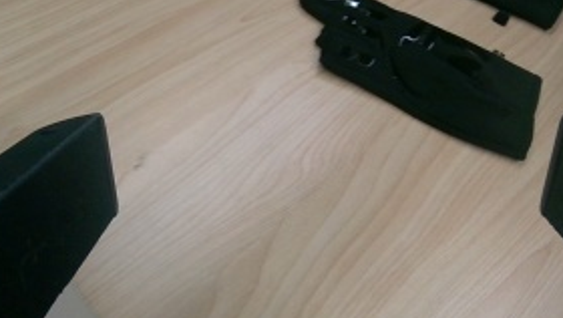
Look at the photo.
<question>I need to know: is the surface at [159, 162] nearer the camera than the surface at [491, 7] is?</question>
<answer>yes</answer>
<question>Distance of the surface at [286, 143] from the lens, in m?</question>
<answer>about 0.327 meters</answer>
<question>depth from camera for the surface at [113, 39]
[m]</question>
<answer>about 0.360 meters</answer>
